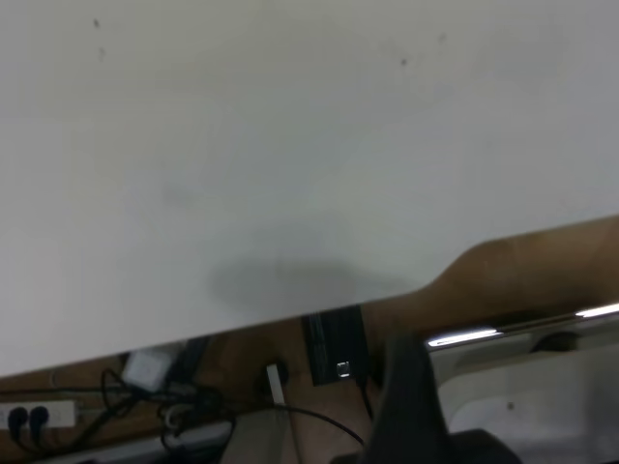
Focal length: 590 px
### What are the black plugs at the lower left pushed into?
A white power strip

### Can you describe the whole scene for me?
A whitish surface with a few small dark specks and faint smudges takes up most of the view. Beyond its edge there is a brown area with tangled black cables, a white strip with black plugs and a dark rectangular box. At the lower right are pale and dark blurry shapes with bright reflections.

### What's the camera depth reading for the power strip at column 62, row 415? [cm] Return JSON.
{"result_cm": 151.4}

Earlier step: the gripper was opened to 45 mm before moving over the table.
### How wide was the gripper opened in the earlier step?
45 mm

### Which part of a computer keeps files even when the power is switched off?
The storage drive

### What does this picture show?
It shows a pale, mostly bare surface filling the upper part of the view, with cables, plugs and a dark box on a brown area below its edge.

